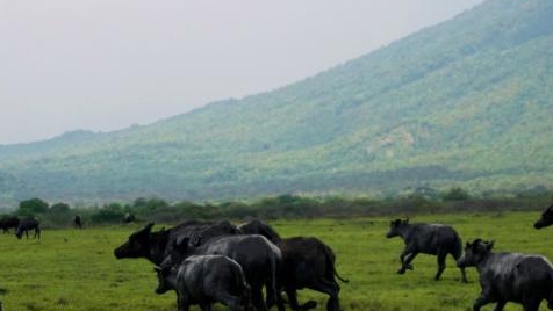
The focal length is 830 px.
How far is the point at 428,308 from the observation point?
17.1 metres

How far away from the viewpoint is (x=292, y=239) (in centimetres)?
1606

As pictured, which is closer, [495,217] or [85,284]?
[85,284]

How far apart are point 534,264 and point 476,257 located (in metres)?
1.82

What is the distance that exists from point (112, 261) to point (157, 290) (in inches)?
591

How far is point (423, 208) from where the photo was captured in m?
70.3

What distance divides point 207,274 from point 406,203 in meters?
58.5

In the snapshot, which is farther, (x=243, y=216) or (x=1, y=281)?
(x=243, y=216)

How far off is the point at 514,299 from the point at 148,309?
8.09 m

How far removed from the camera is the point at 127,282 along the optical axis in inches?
935

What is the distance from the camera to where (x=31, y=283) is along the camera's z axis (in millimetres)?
23677

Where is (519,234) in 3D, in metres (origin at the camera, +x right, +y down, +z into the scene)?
(11.09, 3.63, 37.90)

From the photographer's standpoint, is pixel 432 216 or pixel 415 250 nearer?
pixel 415 250

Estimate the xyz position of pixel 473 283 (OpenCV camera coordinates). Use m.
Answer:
(5.08, 3.31, 21.39)

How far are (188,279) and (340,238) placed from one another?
86.5ft

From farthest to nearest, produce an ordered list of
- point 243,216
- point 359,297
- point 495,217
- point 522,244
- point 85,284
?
1. point 243,216
2. point 495,217
3. point 522,244
4. point 85,284
5. point 359,297

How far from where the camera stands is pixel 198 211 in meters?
72.4

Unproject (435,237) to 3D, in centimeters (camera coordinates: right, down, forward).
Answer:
(442, 228, 2314)

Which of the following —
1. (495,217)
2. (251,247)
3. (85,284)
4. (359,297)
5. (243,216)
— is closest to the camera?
(251,247)

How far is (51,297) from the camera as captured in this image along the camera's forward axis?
1987cm

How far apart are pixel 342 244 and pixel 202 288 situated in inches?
890

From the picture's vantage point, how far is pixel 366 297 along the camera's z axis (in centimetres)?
1881

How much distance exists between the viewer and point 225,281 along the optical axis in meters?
13.9
